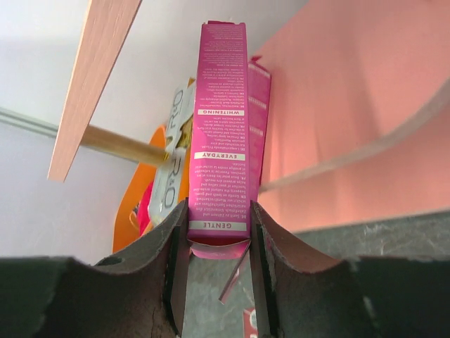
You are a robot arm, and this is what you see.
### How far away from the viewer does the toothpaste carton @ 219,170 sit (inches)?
5.8 in

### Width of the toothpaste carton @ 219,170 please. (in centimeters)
3.2 cm

